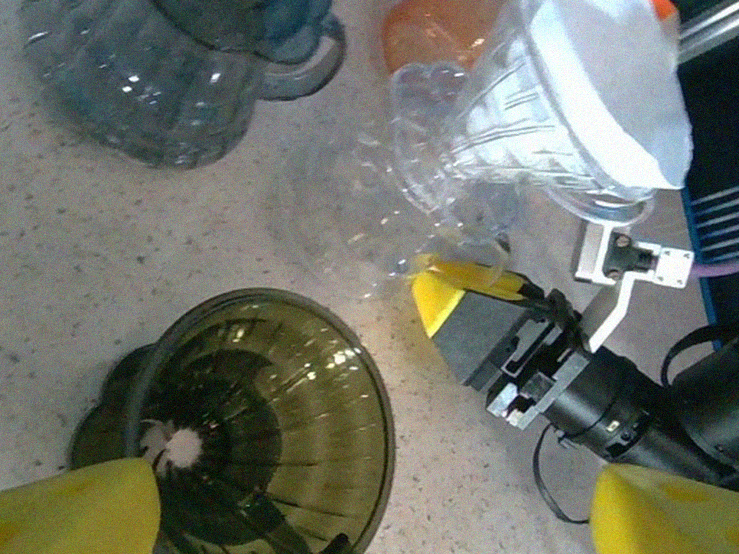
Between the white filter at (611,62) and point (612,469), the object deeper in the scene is the white filter at (611,62).
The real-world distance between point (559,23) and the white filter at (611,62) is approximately 34 mm.
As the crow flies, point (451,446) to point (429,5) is 321 mm.
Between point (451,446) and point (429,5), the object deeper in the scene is point (429,5).
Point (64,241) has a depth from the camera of 239 mm.
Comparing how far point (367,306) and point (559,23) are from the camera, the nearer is point (559,23).
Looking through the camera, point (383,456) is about 219 mm away.
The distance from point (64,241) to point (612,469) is 232 mm.
